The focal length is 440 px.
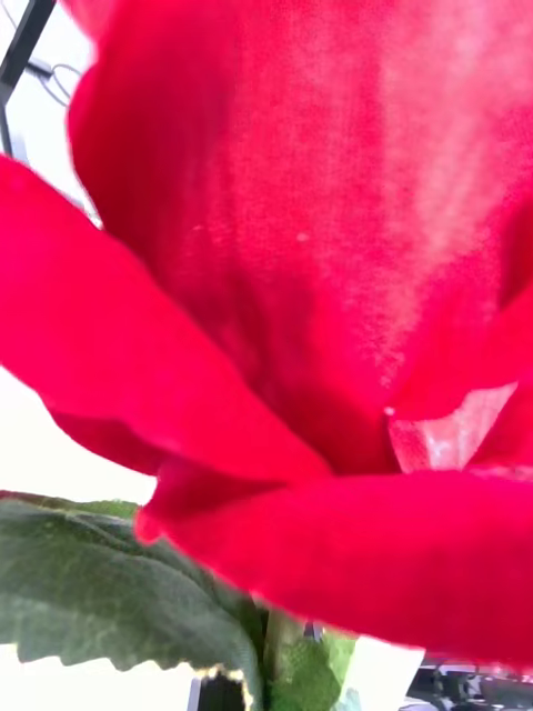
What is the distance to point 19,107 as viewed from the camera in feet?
5.11

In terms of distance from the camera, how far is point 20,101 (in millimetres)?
1575

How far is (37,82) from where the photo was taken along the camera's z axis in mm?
1677
